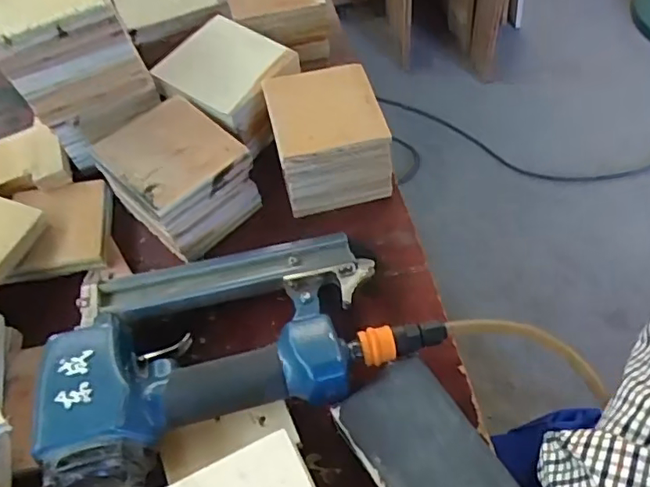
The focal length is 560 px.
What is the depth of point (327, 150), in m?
0.445
